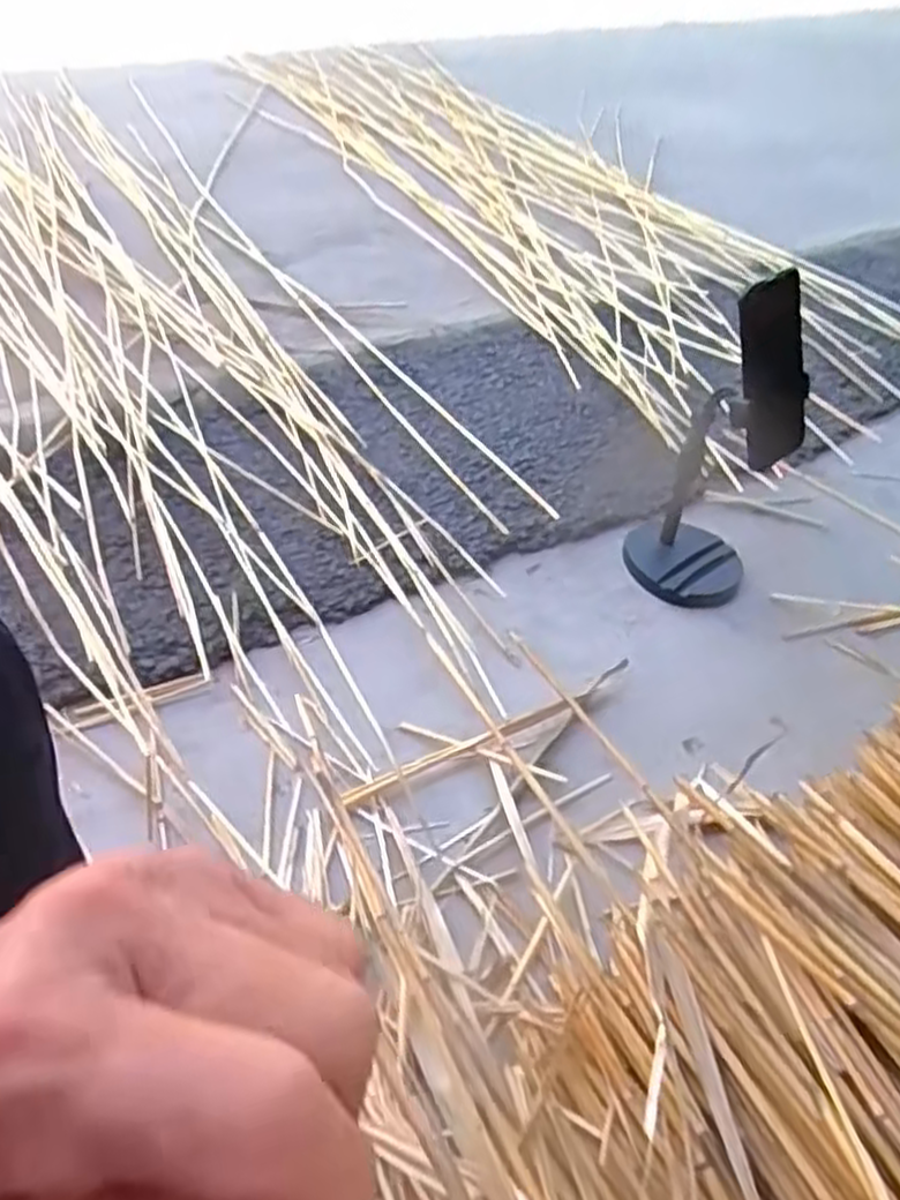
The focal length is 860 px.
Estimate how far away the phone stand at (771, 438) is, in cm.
83.5
